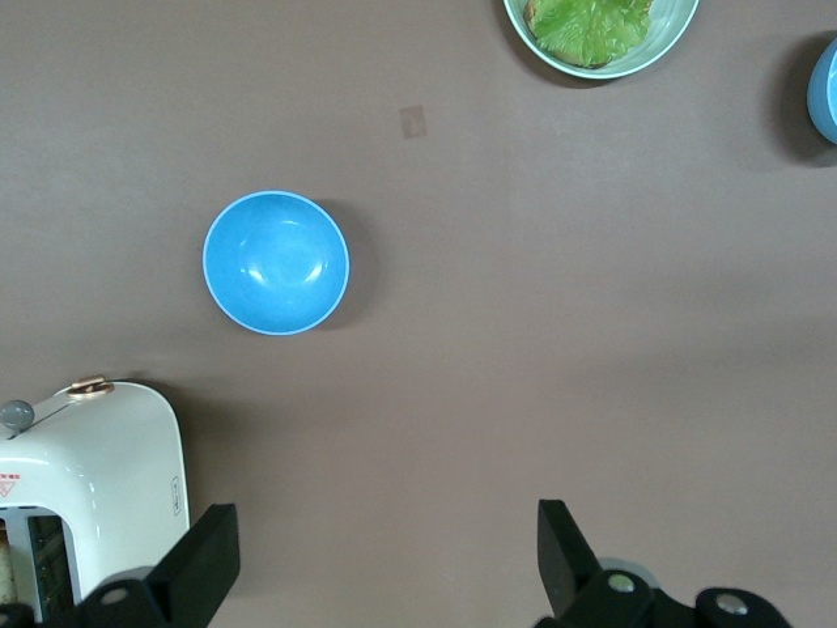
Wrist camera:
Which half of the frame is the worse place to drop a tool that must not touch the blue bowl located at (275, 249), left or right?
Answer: Left
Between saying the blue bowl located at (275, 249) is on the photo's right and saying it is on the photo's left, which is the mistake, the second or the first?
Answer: The first
